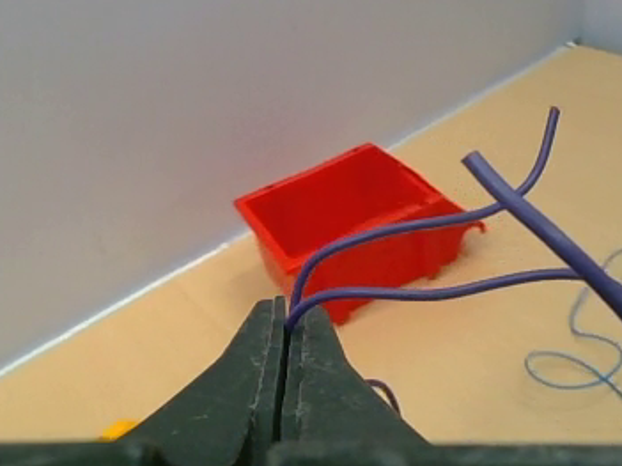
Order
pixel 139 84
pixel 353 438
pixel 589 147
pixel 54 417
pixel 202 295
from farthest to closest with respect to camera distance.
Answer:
pixel 589 147 → pixel 202 295 → pixel 139 84 → pixel 54 417 → pixel 353 438

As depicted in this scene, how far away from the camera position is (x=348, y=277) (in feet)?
1.80

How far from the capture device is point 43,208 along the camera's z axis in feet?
1.91

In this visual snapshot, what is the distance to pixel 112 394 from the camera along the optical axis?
1.826ft

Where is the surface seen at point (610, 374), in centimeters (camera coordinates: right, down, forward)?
(20.8, 9.8, 47.5)

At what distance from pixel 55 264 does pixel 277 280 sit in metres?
0.19

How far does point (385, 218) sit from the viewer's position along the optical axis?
2.159ft

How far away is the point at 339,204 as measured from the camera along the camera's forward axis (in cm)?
64.7

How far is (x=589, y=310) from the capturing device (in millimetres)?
526

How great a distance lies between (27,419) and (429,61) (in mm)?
541

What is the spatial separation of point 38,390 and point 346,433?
559mm

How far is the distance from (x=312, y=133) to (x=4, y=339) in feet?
1.15

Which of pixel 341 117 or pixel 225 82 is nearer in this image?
pixel 225 82

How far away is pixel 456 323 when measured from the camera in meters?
0.54

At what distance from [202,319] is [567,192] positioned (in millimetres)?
357

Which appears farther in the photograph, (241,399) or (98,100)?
(98,100)

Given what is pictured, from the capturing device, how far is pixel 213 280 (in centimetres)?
64.8

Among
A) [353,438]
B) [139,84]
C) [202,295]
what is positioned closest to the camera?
[353,438]

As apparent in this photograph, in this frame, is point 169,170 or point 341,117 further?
point 341,117

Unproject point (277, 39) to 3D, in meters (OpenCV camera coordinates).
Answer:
(-0.031, -0.180, 0.648)

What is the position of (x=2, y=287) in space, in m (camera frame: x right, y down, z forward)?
(-0.261, 0.047, 0.588)

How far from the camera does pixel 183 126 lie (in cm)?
62.7

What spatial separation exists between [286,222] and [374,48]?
221 millimetres
